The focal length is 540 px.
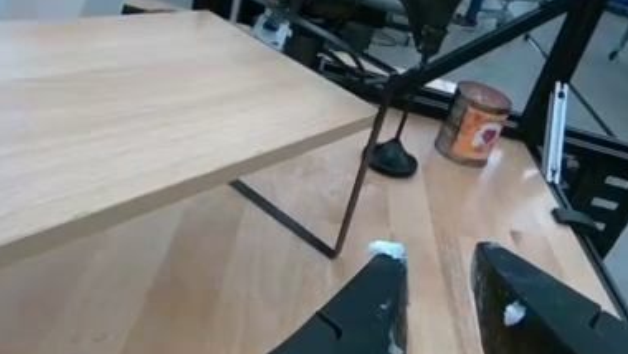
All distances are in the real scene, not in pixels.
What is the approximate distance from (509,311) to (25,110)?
0.278 metres

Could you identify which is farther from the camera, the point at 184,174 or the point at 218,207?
the point at 218,207

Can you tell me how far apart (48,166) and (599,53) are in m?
5.087

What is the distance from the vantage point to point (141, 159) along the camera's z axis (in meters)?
0.277

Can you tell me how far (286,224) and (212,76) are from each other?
16.9 cm

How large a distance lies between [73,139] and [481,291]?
237mm

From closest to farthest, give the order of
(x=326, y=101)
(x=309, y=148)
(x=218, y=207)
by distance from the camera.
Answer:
1. (x=309, y=148)
2. (x=326, y=101)
3. (x=218, y=207)

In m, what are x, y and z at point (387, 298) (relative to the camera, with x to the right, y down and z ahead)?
(0.011, 0.018, 0.079)

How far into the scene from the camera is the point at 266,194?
0.526m

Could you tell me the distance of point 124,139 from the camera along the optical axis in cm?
28.7

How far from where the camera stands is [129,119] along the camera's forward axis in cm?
30.5

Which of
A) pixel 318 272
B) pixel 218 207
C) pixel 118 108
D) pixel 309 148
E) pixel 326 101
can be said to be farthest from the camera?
pixel 218 207

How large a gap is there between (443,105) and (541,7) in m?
0.191

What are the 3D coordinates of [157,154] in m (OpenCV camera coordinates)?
(-0.077, -0.011, 0.282)

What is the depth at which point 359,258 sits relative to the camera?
18.69 inches

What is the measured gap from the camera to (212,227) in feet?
1.543

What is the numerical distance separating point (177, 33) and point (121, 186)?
0.200 metres

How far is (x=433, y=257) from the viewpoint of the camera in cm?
49.9

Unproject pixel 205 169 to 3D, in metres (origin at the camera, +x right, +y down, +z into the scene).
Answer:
(-0.054, -0.004, 0.283)

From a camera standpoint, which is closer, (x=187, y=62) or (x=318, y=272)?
(x=187, y=62)

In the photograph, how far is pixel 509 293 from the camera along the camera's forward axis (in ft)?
0.259

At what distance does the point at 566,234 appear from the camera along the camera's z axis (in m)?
0.586

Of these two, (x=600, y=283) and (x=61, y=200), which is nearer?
(x=61, y=200)
